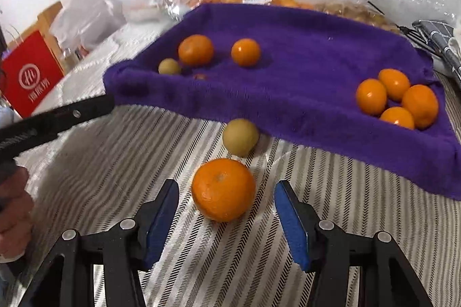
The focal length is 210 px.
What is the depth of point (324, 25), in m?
0.249
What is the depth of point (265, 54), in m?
0.235
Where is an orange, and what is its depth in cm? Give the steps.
Position in the image: (223, 188)
Opposite edges: (195, 203), (252, 175)
Size in the image = √((252 − 195)² + (203 − 175)²) = 64 px
Actual size ≈ 3.7 cm
Depth = focal length × actual size / size in the image = 210 × 3.7 / 64 = 12.1 cm
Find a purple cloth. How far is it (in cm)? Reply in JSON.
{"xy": [322, 52], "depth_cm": 22.9}
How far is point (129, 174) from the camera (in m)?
0.157
